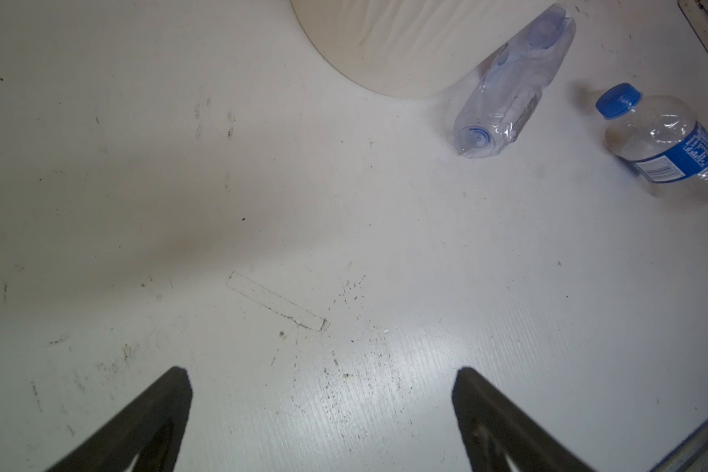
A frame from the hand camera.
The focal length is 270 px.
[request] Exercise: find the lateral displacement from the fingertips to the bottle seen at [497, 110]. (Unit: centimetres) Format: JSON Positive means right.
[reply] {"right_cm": 14.9}
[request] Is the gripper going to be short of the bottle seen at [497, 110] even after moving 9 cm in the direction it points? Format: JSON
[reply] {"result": true}
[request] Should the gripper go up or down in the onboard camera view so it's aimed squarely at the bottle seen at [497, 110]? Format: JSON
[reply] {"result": "up"}
